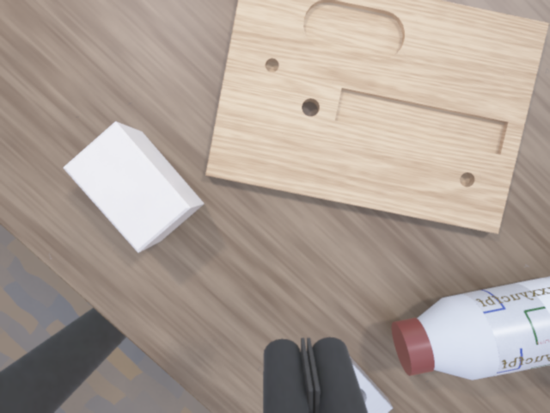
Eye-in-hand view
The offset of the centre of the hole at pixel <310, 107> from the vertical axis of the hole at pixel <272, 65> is 3.4 cm.
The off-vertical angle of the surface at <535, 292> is 23 degrees.
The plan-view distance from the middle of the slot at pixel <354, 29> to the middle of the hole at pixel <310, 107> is 5.2 cm.
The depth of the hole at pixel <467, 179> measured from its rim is 0.6 cm.
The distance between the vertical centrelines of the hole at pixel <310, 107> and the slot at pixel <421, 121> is 6.7 cm.
